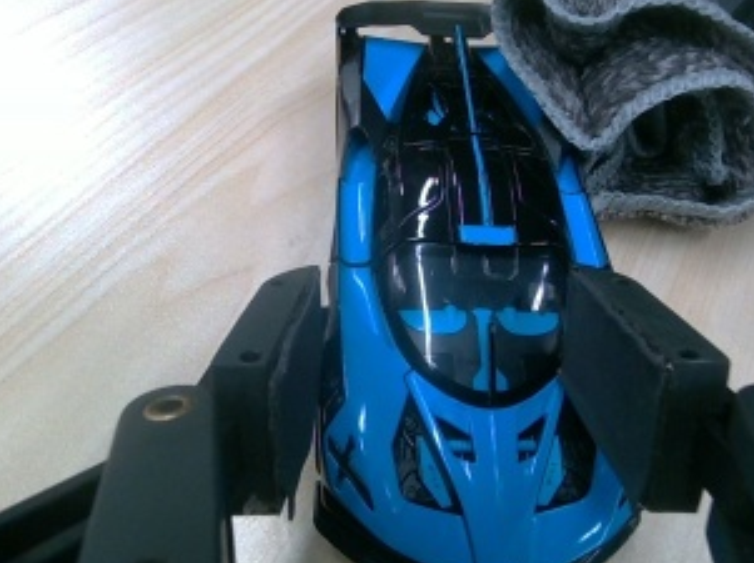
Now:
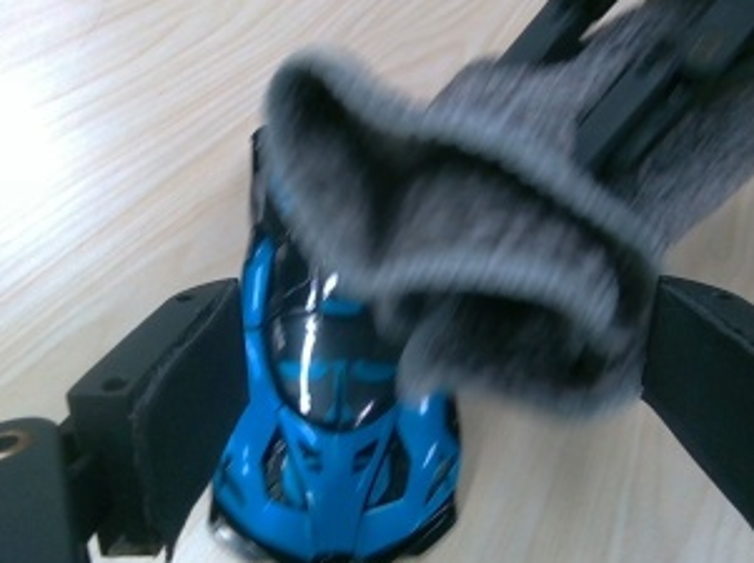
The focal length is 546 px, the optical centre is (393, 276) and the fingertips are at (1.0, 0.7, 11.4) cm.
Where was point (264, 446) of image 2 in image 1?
[394, 424]
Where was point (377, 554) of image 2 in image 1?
out of view
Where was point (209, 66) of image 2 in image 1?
out of view
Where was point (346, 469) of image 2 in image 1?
[509, 455]
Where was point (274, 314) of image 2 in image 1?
[387, 248]
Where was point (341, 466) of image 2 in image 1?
[502, 452]
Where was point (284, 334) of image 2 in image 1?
[403, 274]
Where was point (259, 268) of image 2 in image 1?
[360, 188]
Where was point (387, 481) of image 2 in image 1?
[560, 474]
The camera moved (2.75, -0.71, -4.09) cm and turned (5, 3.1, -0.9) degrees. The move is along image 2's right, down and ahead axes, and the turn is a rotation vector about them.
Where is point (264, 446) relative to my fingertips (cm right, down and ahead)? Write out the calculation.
Same point in image 1: (394, 424)
Lens distortion: small
Without the rotation = (394, 424) rotated by (-5, -3.1, 0.9) degrees = (361, 477)
Shift in x = 361 − 264 = 97 px
Pixels from centre = 361 − 393 = -32 px
Depth = (focal length × move right − pixels from centre × move ahead) ÷ shift = (546 × 2.75 − (-32) × (-4.09)) ÷ 97 = (1501.5 − 130.88) ÷ 97 = 1370.62 ÷ 97 = 14.1 cm
Right of the camera = (x − centre x) × depth ÷ focal length = (264 − 393) × 14.1 ÷ 546 = -3.3 cm
Down from the camera = (y − centre y) × depth ÷ focal length = (446 − 276) × 14.1 ÷ 546 = 4.4 cm
Offset = (right, down, depth) − fingertips = (-3.3, 4.4, 14.1) − (1.0, 0.7, 11.4) = (-4.3, 3.7, 2.7) cm
Would closing now pinch that exact spot? no
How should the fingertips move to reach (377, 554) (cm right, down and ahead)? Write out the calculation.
Same point in image 1: out of view, so can't triangulate
Depth by eye ≈ 13.5 cm
Right of the camera = (x − centre x) × depth ÷ focal length = (377 − 393) × 13.5 ÷ 546 = -0.4 cm
Down from the camera = (y − centre y) × depth ÷ focal length = (554 − 276) × 13.5 ÷ 546 = 6.9 cm
Offset = (right, down, depth) − fingertips = (-0.4, 6.9, 13.5) − (1.0, 0.7, 11.4) = (-1.4, 6.2, 2.1) cm
Would closing now pinch that exact spot? no
